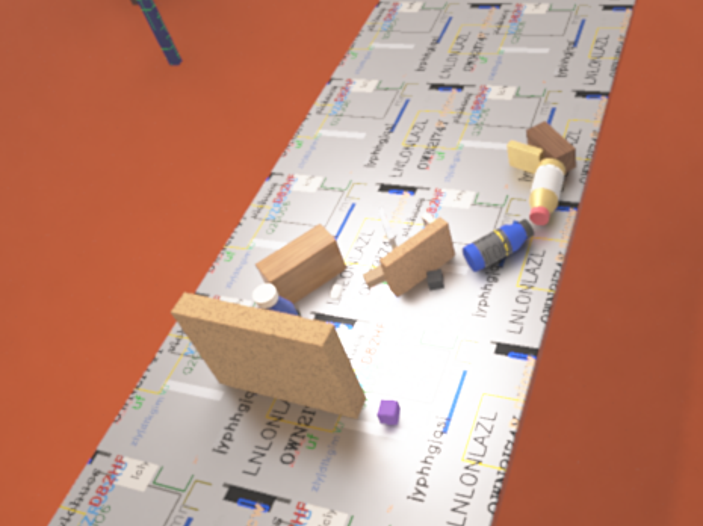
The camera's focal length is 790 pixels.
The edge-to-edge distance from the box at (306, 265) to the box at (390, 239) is 7 centimeters.
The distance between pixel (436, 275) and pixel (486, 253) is 8 centimeters.
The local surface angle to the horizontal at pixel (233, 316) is 1 deg.
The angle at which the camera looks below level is 46 deg.
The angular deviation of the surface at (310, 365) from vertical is 0 deg.
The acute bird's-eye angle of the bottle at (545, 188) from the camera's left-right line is 70 deg.
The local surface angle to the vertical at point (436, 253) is 0 deg.
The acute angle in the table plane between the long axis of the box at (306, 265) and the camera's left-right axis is 32 deg.
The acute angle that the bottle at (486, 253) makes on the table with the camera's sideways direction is 25 deg.
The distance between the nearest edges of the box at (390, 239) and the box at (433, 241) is 4 centimeters.
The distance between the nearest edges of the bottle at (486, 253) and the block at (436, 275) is 4 centimeters.
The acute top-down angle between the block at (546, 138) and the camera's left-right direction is 67 deg.
